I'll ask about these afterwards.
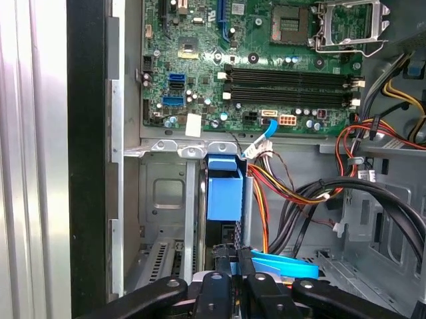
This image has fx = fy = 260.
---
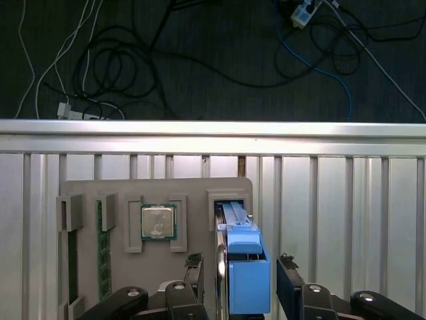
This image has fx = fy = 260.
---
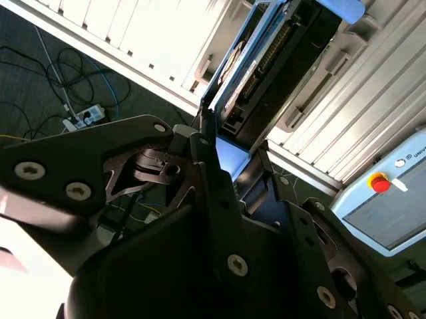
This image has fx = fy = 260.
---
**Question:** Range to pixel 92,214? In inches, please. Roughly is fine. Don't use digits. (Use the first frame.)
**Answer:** six inches

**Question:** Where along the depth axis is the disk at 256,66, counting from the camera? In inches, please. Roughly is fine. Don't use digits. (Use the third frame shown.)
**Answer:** five inches

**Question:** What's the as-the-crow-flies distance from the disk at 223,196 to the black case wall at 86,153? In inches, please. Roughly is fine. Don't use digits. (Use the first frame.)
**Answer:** three inches

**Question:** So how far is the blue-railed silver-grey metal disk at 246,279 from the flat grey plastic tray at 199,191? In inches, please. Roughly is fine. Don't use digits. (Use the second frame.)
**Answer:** six inches

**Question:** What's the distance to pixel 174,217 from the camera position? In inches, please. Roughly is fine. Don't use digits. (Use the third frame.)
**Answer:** three inches

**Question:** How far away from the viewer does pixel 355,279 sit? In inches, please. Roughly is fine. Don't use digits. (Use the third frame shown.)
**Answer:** four inches

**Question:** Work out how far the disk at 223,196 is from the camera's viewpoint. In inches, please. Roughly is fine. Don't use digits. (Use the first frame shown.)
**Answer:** six inches

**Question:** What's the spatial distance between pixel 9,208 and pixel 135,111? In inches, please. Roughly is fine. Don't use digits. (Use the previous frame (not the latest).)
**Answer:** thirty-five inches

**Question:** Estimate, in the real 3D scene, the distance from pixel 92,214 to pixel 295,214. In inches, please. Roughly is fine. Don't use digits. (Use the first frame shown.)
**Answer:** eight inches

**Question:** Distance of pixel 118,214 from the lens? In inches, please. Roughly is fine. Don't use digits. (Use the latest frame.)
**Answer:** sixty-seven inches

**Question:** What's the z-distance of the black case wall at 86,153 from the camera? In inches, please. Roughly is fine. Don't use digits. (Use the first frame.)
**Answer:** five inches

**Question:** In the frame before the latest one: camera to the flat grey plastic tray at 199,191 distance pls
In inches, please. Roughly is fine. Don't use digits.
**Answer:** eleven inches

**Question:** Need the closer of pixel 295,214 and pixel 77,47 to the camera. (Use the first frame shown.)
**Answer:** pixel 77,47

